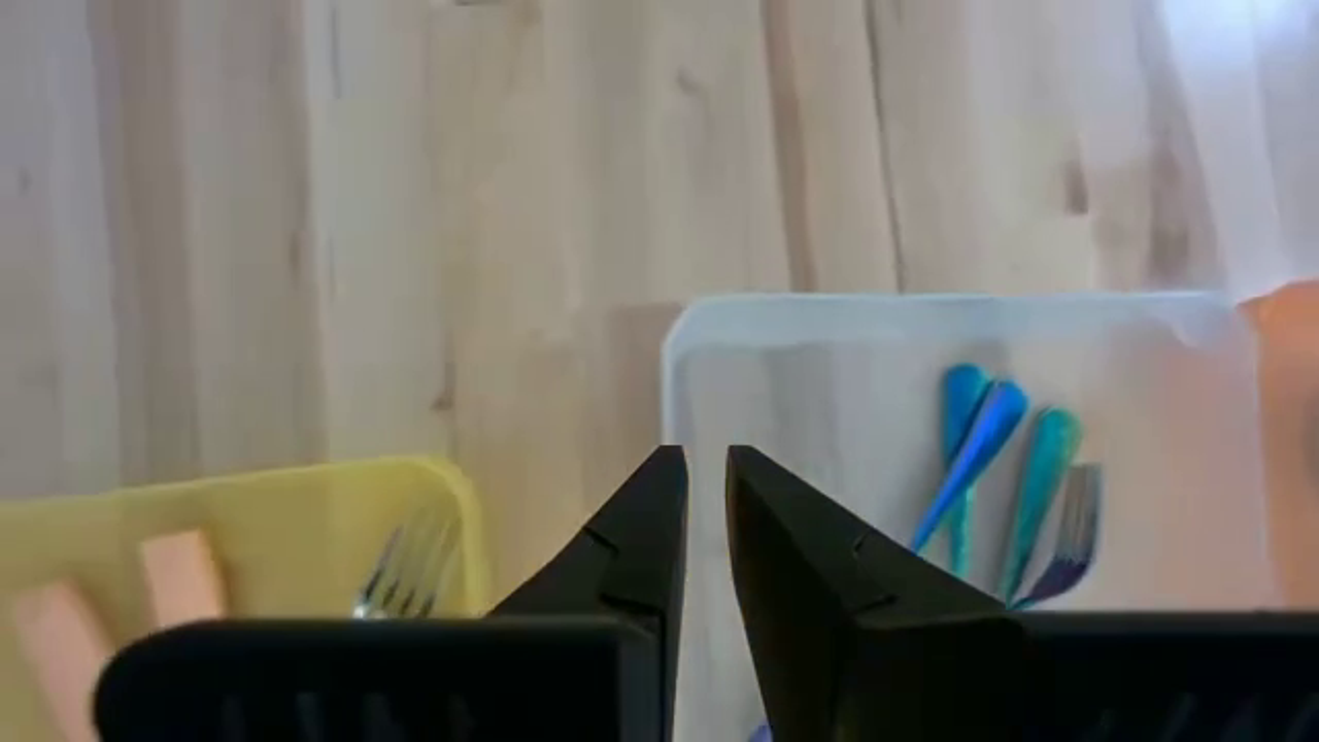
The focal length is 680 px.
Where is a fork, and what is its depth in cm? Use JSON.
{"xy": [400, 590], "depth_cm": 23.6}
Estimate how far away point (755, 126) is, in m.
0.265
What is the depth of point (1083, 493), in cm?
26.0
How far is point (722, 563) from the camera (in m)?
0.250
